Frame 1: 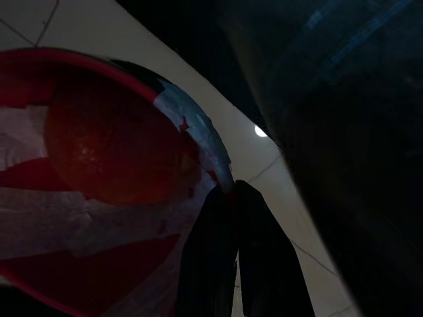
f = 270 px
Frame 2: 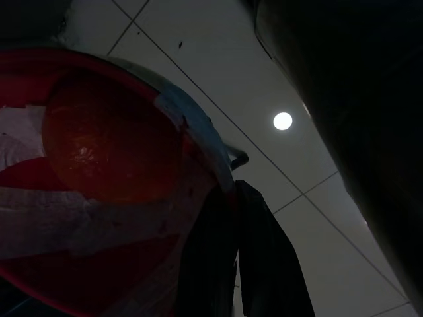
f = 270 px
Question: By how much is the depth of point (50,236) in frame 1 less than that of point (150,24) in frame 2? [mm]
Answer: 483 mm

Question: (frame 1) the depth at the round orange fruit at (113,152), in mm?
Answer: 170 mm

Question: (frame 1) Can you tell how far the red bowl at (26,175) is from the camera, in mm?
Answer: 168 mm

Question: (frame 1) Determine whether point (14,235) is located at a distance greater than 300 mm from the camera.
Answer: No

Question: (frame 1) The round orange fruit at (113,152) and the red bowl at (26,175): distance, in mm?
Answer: 58 mm

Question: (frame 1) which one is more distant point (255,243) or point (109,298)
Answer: Point (109,298)

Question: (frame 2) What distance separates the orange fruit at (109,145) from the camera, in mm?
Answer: 146 mm

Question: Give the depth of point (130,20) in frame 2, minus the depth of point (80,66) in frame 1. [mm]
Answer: 573 mm

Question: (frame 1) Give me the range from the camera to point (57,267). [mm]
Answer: 158 mm

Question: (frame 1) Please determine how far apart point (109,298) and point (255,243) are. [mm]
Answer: 120 mm

